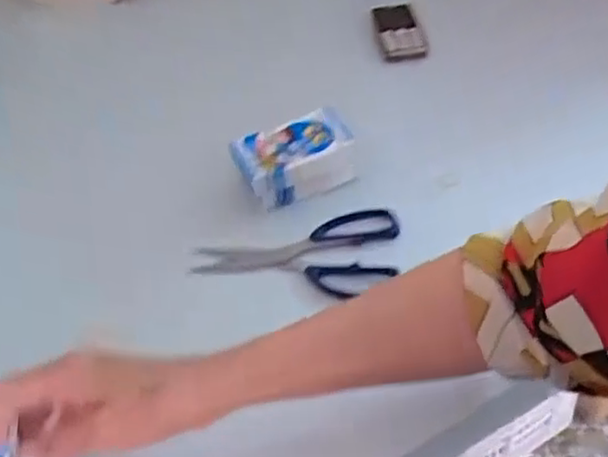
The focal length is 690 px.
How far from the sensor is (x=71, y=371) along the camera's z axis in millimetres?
397

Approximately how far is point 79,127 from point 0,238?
401mm

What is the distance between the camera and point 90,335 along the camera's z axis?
5.842 ft

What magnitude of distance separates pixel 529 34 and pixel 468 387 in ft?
2.50

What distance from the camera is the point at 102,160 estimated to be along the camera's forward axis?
1.42m

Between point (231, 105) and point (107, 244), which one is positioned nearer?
point (231, 105)

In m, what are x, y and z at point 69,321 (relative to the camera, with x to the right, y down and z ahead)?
(-0.599, 0.237, 1.779)

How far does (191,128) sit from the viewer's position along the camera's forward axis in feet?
4.54

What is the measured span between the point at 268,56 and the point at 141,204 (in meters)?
0.48

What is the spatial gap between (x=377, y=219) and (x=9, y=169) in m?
1.04

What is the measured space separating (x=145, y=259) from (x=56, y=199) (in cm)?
25.0

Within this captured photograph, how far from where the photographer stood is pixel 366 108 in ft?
4.76

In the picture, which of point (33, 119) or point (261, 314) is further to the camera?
point (261, 314)

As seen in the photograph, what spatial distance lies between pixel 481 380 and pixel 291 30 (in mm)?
864

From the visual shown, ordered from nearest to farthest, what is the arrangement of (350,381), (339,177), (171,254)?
(350,381) → (339,177) → (171,254)

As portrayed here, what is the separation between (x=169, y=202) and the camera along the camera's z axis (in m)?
1.56

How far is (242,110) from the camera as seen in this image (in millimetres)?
1390

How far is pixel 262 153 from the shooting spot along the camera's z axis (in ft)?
2.15

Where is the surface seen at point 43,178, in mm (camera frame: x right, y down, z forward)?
(-538, -103, 1451)

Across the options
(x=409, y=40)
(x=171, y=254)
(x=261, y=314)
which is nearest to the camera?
(x=409, y=40)

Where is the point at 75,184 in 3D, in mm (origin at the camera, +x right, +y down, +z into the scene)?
(-479, -92, 1471)

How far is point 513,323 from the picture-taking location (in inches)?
15.36
